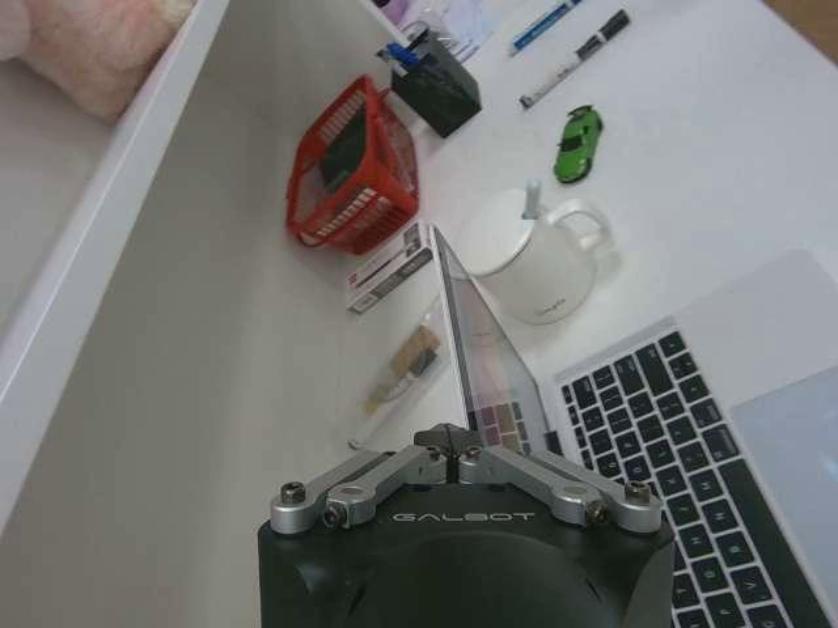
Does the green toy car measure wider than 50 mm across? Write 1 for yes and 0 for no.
0

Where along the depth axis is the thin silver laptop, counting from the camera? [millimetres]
345 mm

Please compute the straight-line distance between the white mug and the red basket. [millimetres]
312 mm

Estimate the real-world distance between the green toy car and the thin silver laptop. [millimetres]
310 mm

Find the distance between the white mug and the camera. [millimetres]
415 mm

